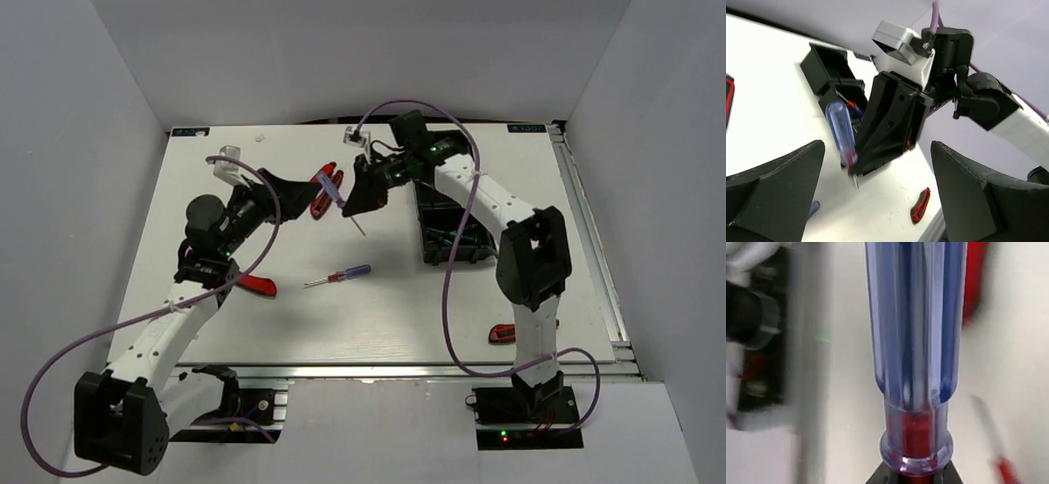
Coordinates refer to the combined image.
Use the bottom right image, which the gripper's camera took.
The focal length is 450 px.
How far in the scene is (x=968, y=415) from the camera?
1.154 feet

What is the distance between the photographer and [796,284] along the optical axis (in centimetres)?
53.8

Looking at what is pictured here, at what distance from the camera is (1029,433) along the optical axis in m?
0.317

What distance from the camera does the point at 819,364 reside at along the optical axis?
0.475 m

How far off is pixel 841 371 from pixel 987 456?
18.1cm

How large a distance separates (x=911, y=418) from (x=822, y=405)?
357mm

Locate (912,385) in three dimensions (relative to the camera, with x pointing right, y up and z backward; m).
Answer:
(0.006, -0.005, -0.100)

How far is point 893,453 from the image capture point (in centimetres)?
11.9

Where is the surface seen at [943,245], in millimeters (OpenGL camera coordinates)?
(10, 21, -85)

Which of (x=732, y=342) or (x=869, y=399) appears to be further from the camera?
(x=732, y=342)

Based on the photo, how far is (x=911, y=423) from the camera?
108 millimetres

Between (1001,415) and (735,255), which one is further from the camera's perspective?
(735,255)

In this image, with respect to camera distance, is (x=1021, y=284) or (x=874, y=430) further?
(x=874, y=430)

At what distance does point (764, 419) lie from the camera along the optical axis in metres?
0.501

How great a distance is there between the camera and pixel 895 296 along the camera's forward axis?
0.090m

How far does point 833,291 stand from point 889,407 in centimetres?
40.0

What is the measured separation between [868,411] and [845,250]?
0.616 ft
